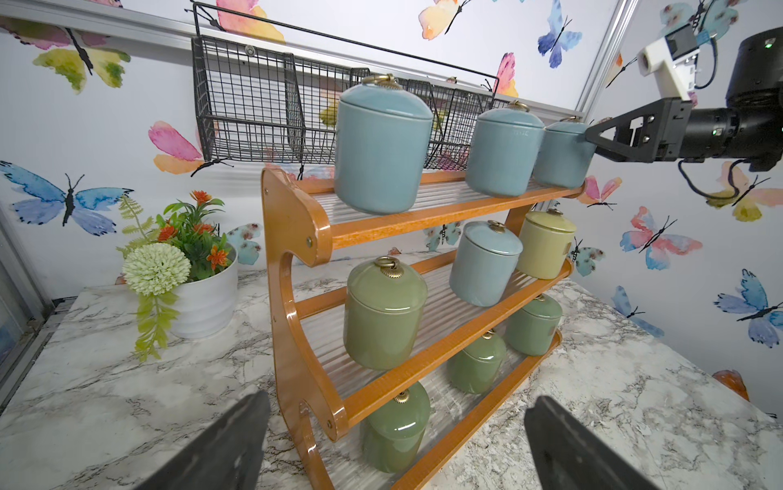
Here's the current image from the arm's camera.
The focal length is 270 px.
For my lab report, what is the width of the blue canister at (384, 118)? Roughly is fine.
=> About 0.07 metres.
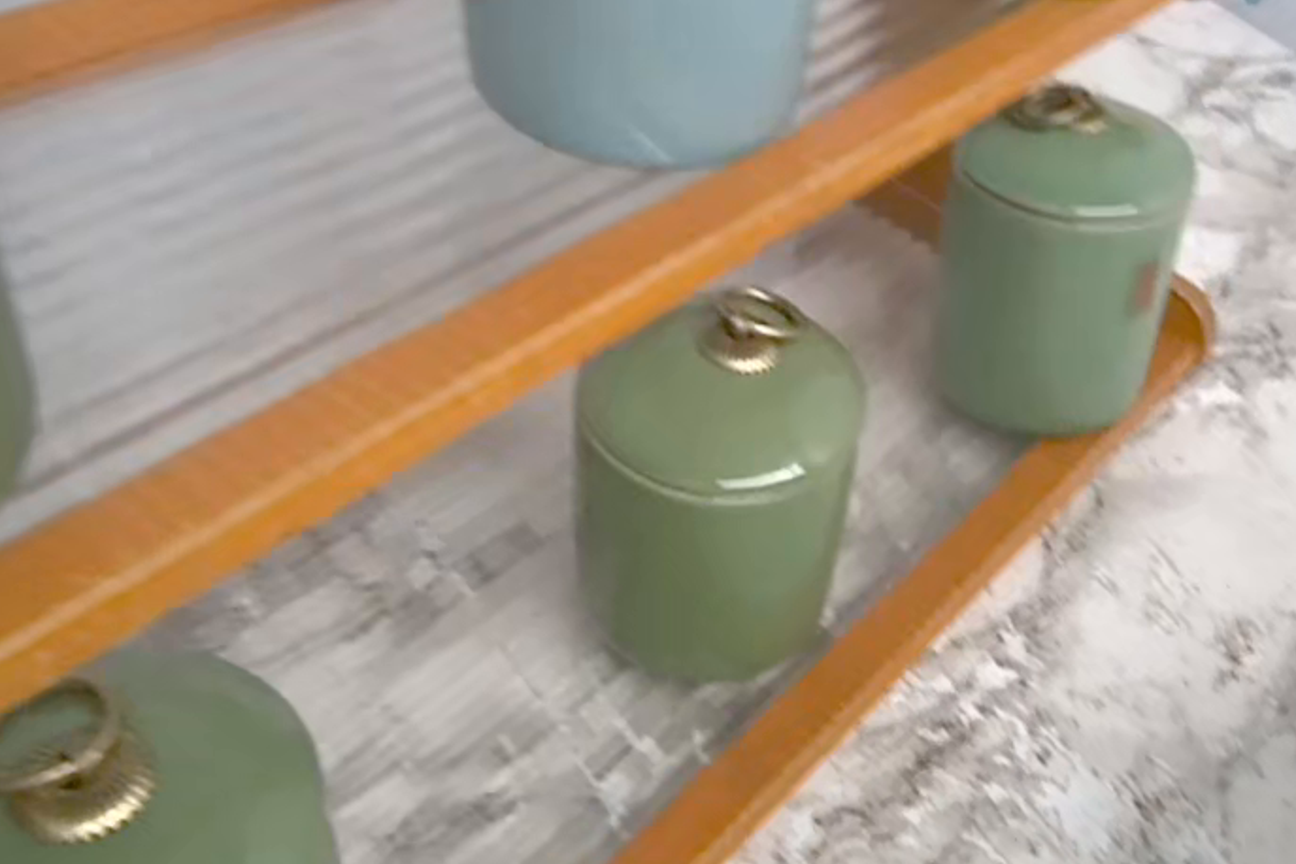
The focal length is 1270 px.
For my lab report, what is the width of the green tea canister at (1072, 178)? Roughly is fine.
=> About 0.07 metres.
